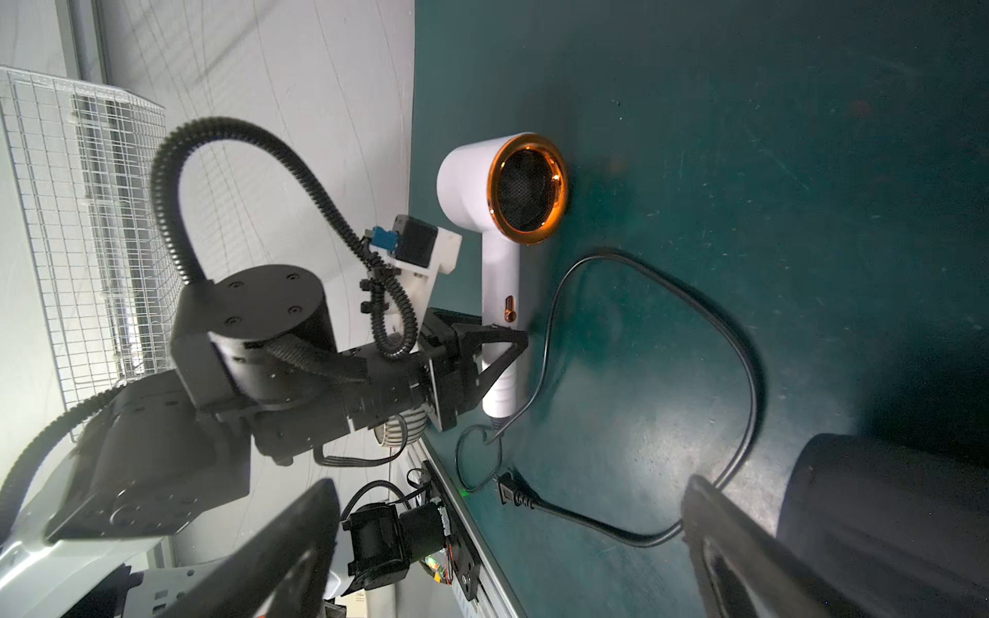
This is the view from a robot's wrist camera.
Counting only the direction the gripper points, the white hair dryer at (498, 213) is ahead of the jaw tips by 7.1 inches.
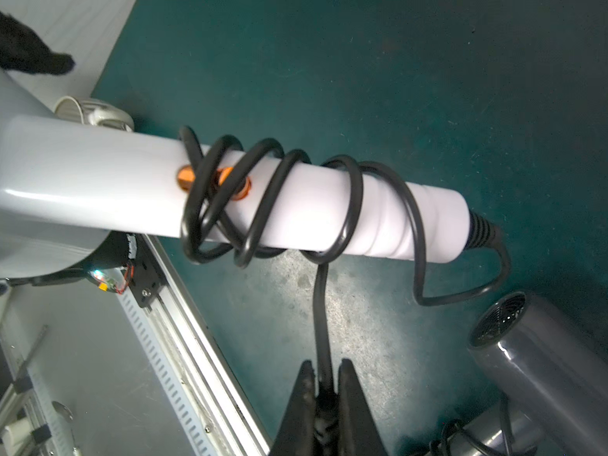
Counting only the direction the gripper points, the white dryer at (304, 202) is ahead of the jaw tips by 1.2 inches.
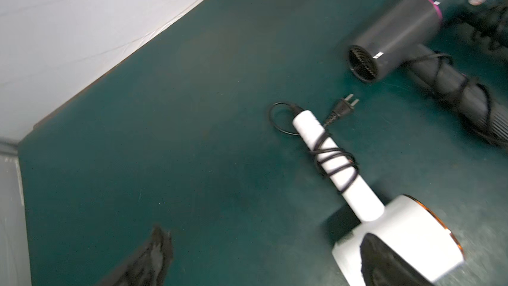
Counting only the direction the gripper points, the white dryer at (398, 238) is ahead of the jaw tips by 3.4 inches.
